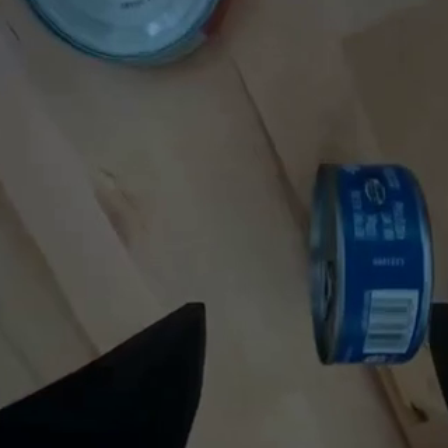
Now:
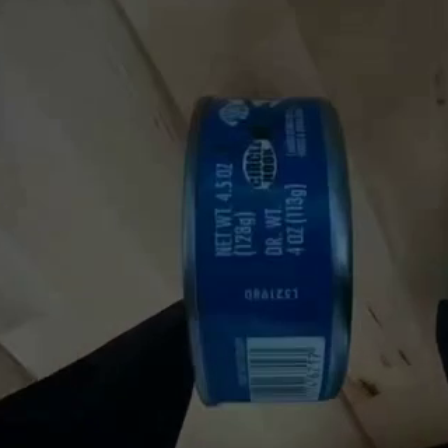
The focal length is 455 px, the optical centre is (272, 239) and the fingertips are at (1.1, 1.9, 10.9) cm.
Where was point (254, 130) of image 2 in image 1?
[367, 175]
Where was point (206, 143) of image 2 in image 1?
[342, 181]
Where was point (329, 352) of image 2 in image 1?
[420, 305]
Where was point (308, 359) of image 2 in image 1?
[408, 307]
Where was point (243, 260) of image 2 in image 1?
[371, 243]
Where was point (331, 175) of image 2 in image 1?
[416, 198]
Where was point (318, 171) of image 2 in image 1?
[409, 196]
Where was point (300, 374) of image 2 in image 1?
[401, 320]
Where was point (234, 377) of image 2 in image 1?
[359, 323]
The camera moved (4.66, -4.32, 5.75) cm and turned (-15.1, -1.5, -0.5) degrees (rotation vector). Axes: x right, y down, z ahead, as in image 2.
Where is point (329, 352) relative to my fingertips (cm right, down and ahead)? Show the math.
In image 1: (420, 305)
Lens distortion: small
With the camera's turn undone = (420, 305) rotated by (15.1, 1.5, 0.5) degrees = (433, 186)
Shift in y = 186 − 352 = -166 px
Pixels from centre = 186 − 239 = -53 px
Depth = (focal length × move down − pixels from centre × move ahead) ÷ shift = (455 × (-4.32) − (-53) × 5.75) ÷ (-166) = (-1965.6 − (-304.75)) ÷ (-166) = -1660.85 ÷ (-166) = 10.0 cm
Right of the camera = (x − centre x) × depth ÷ focal length = (329 − 272) × 10.0 ÷ 455 = 1.3 cm
Down from the camera = (y − centre y) × depth ÷ focal length = (352 − 239) × 10.0 ÷ 455 = 2.5 cm
Offset = (right, down, depth) − fingertips = (1.3, 2.5, 10.0) − (1.1, 1.9, 10.9) = (0.2, 0.6, -0.9) cm
Would closing now pinch that exact spot? yes
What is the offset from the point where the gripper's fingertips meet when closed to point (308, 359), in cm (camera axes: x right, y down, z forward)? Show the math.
In image 1: (408, 307)
Lens distortion: small
With the camera's turn undone = (408, 307) rotated by (15.1, 1.5, 0.5) degrees = (420, 188)
Shift in y = 188 − 359 = -171 px
Pixels from centre = 188 − 239 = -51 px
Depth = (focal length × move down − pixels from centre × move ahead) ÷ shift = (455 × (-4.32) − (-51) × 5.75) ÷ (-171) = (-1965.6 − (-293.25)) ÷ (-171) = -1672.35 ÷ (-171) = 9.8 cm
Right of the camera = (x − centre x) × depth ÷ focal length = (308 − 272) × 9.8 ÷ 455 = 0.8 cm
Down from the camera = (y − centre y) × depth ÷ focal length = (359 − 239) × 9.8 ÷ 455 = 2.6 cm
Offset = (right, down, depth) − fingertips = (0.8, 2.6, 9.8) − (1.1, 1.9, 10.9) = (-0.3, 0.7, -1.1) cm
Would closing now pinch that exact spot? yes
